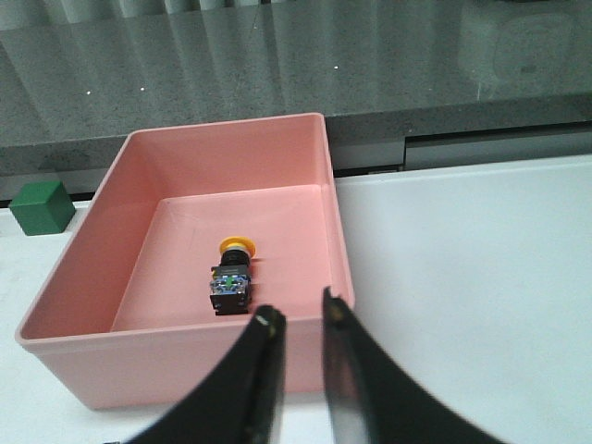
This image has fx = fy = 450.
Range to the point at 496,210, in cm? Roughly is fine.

54 cm

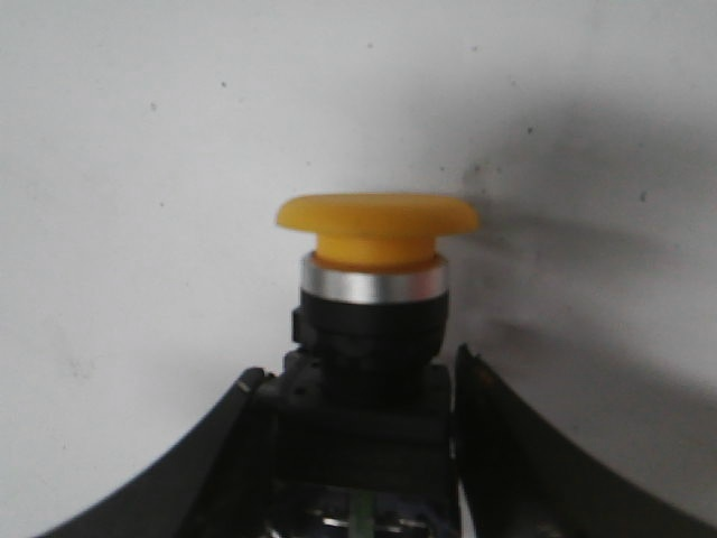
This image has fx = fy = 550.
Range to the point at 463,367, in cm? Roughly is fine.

11 cm

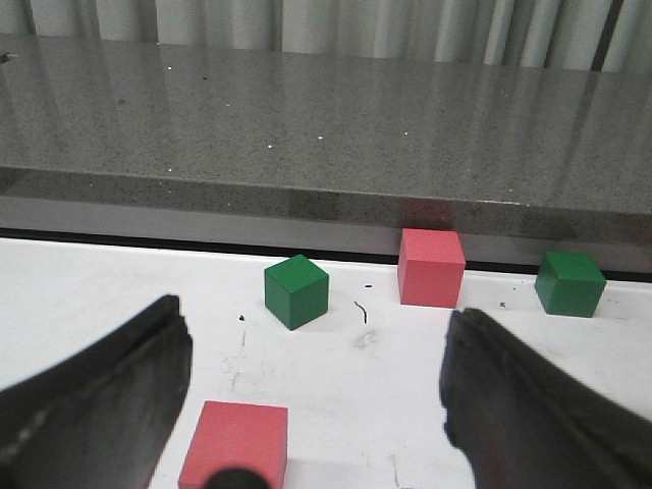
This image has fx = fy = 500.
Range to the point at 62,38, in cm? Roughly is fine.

112 cm

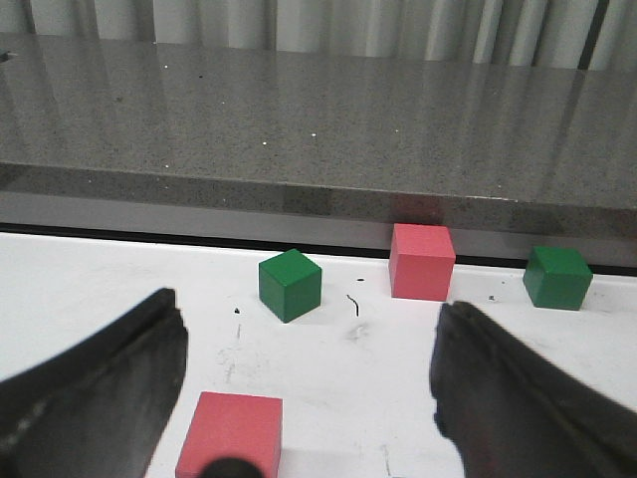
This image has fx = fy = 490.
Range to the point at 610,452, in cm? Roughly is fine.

6 cm

